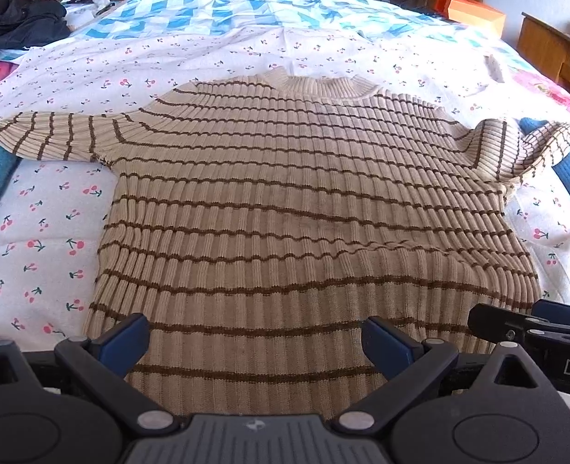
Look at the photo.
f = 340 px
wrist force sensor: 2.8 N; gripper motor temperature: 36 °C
**What is the depth value of the white cherry-print cover located at 36,232? No need to be exact. Answer in a sentence.**
The z-distance from the camera to the white cherry-print cover located at 36,232 is 23 centimeters.

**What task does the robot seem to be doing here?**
It seems to be folding or laying out a piece of clothing.

**Does the gap between the lens and the spot at pixel 371,461 exceed 10 centimeters?**
no

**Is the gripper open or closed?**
It is open.

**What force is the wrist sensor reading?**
The wrist force sensor reads 2.8 N.

**Looking at this photo, what's the depth of the spot at pixel 27,320? No need to be exact. Answer in a sentence.**
In camera coordinates, the spot at pixel 27,320 has a depth of 18 centimeters.

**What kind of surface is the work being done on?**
It is being done on a white fabric cover with a small red print, which looks like bedding.

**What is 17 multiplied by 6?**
17 multiplied by 6 is 102.

